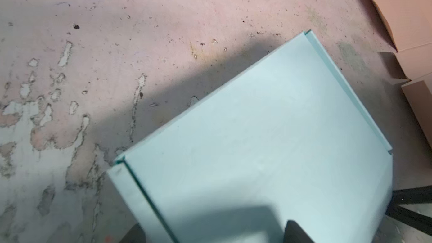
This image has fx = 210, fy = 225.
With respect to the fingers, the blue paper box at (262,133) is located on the right.
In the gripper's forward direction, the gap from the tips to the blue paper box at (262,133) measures 1.4 inches.
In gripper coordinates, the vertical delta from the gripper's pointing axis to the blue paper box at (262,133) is 1.0 inches up.
